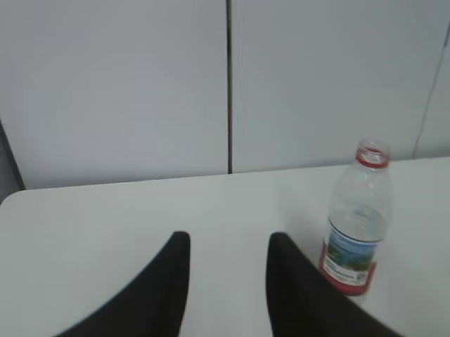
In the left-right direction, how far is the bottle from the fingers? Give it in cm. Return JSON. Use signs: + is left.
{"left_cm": -13}
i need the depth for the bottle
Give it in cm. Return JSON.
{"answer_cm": 36}
